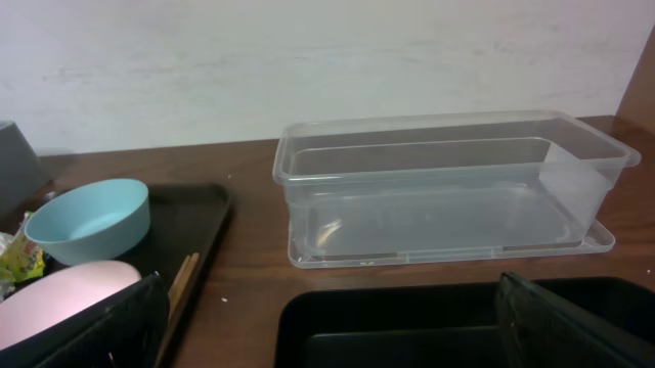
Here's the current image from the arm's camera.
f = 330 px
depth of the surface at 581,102 ~59.5 centimetres
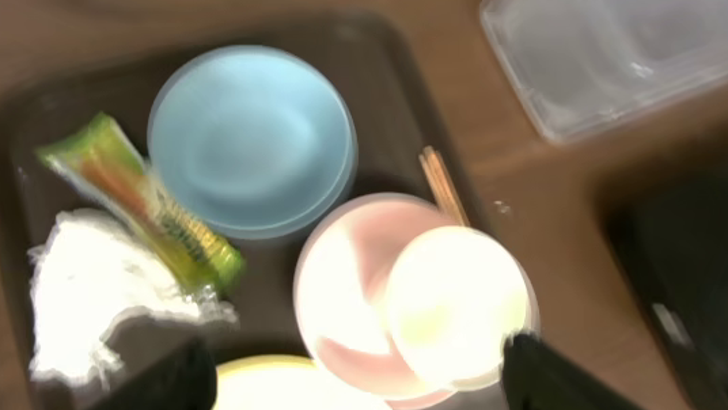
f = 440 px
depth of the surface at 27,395 ~24.6 centimetres
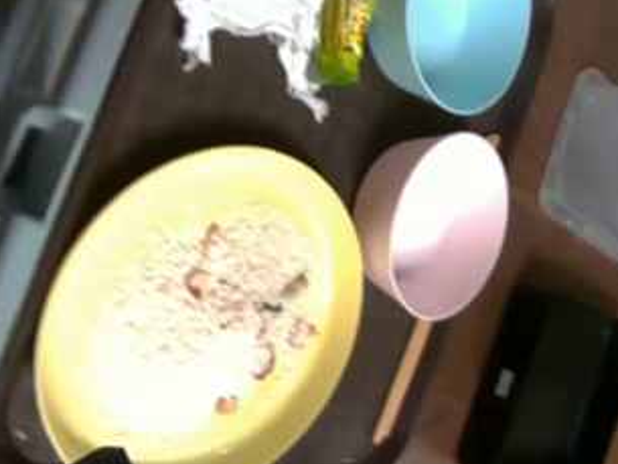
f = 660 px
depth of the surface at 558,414 ~67.1 centimetres
